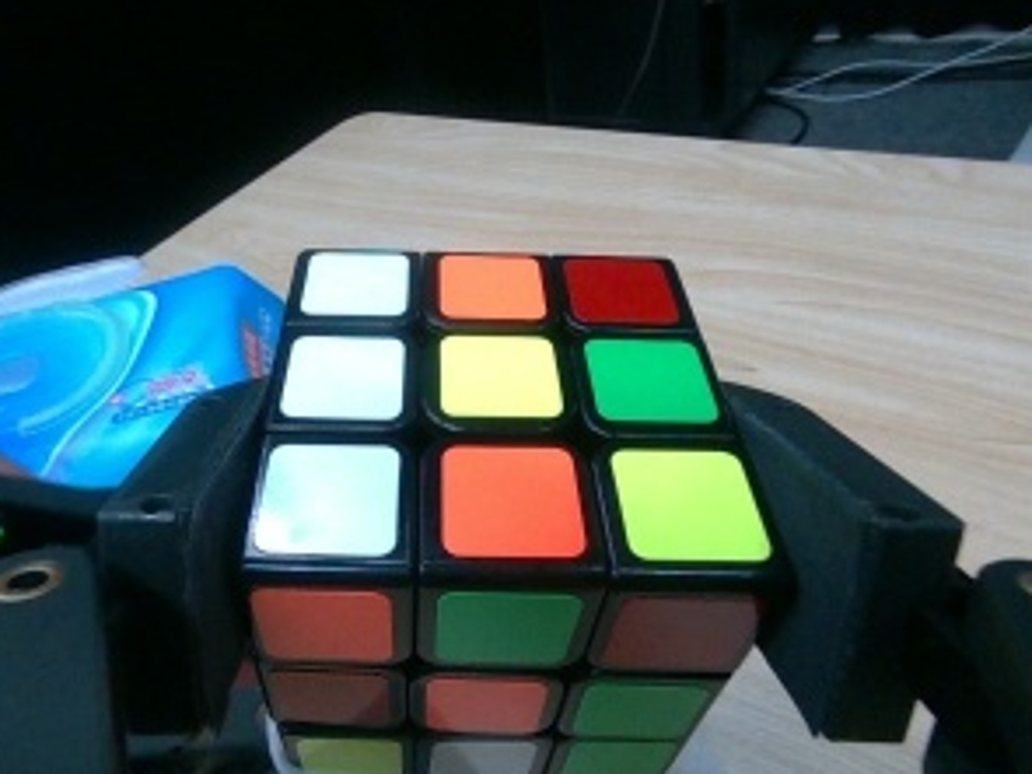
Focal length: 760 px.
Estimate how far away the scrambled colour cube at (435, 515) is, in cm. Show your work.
True size ≈ 5.5 cm
Endpoints: (254, 511), (769, 523)
Apparent size = √((769 - 254)² + (523 - 511)²) = 515 px
Depth = focal length × true size / apparent size = 760 × 5.5 / 515 = 8.1 cm
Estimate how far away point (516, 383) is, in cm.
9.3
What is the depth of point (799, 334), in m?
0.319
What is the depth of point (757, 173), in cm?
42.3
